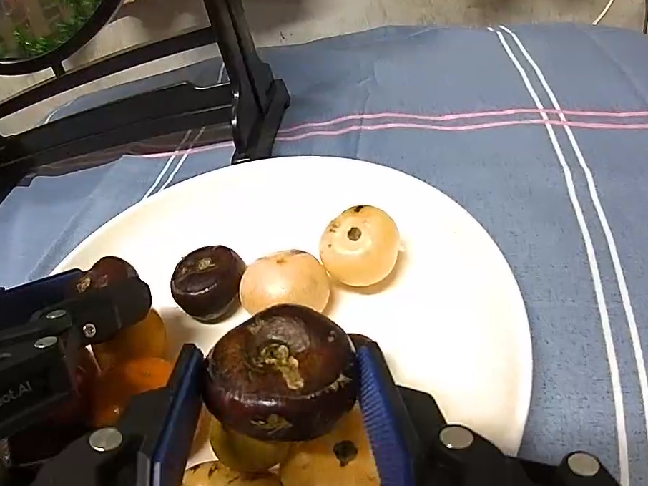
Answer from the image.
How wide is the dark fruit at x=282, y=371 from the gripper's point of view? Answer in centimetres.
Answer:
I'd estimate 3.9 cm.
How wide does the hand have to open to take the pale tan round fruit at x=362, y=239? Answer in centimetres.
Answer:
That'd be about 3.6 cm.
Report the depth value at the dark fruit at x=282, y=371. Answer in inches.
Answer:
Approximately 4.2 in.
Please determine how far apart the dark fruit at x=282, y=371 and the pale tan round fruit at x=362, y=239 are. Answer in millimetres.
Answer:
roughly 99 mm
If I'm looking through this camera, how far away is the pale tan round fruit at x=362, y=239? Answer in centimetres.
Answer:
Roughly 19.3 cm.
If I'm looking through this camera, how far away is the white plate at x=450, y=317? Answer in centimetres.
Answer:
Roughly 17.5 cm.
